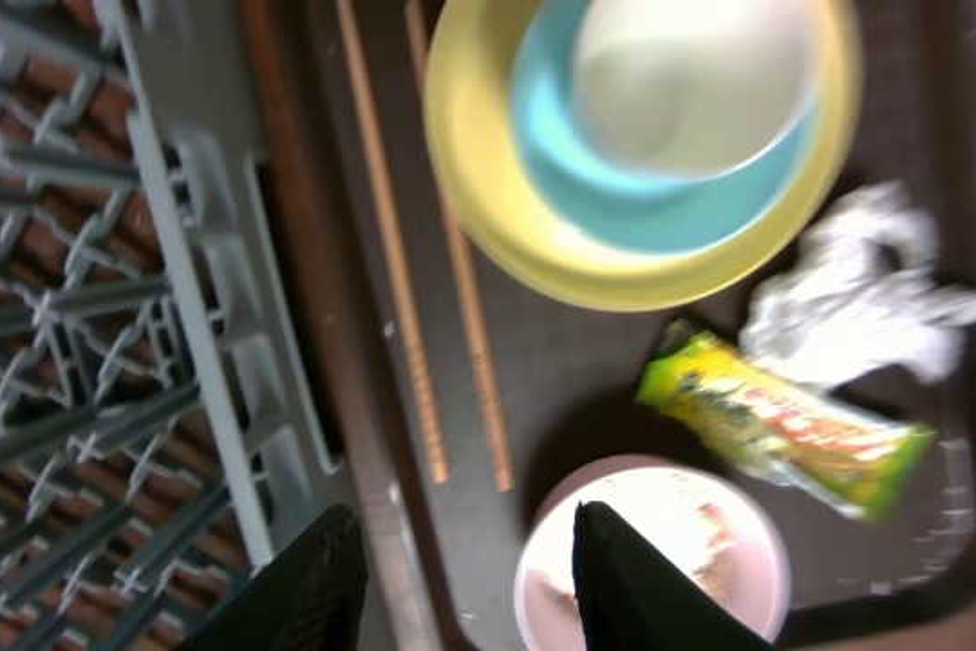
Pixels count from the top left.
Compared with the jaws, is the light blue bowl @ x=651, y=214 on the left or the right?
right

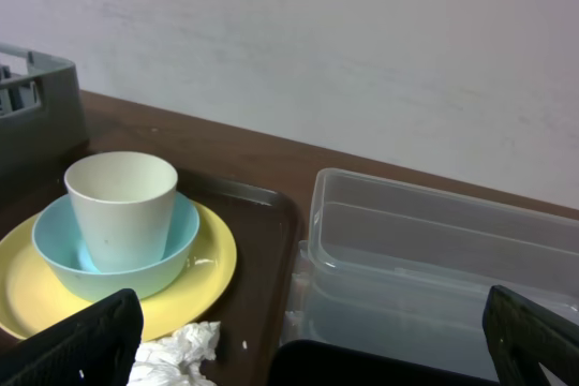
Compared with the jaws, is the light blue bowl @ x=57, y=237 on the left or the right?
left

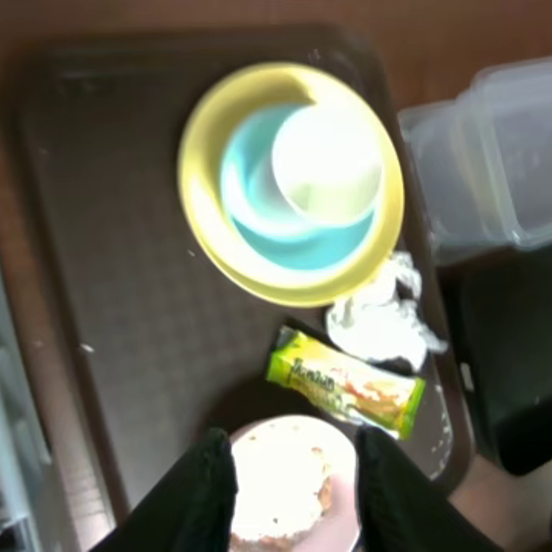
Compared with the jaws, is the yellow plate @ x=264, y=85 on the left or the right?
left

